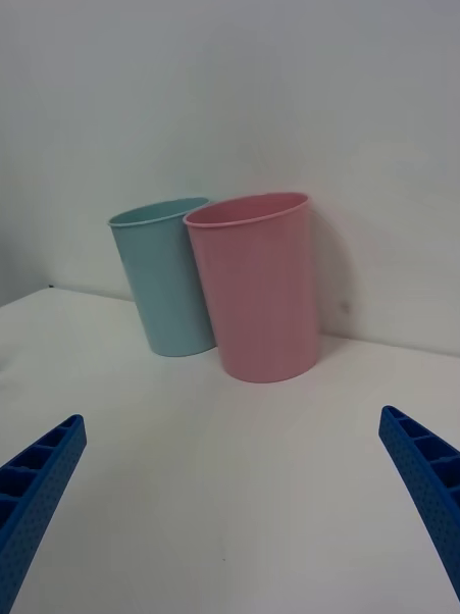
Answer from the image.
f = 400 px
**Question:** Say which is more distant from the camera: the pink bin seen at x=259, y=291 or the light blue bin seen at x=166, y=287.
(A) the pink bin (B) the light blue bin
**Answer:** (B)

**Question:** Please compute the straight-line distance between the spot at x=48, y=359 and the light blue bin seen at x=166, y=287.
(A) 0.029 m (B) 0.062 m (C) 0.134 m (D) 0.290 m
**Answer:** (D)

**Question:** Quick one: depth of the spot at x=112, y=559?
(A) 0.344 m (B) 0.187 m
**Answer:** (A)

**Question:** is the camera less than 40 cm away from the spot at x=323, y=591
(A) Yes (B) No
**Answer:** (A)

